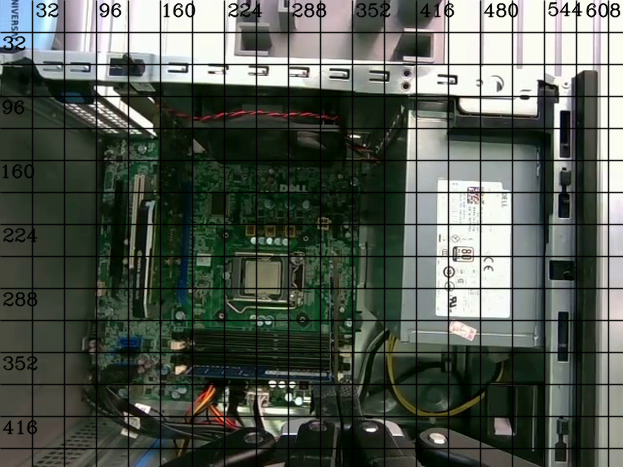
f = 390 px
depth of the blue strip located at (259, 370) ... 34.3 centimetres
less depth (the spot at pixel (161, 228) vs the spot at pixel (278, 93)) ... The spot at pixel (278, 93)
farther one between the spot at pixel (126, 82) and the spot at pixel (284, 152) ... The spot at pixel (284, 152)
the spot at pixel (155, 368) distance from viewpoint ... 35.3 centimetres
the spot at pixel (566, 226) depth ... 21.1 centimetres
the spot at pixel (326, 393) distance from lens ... 14.3 centimetres
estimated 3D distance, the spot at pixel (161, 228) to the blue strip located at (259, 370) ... 15.0 centimetres
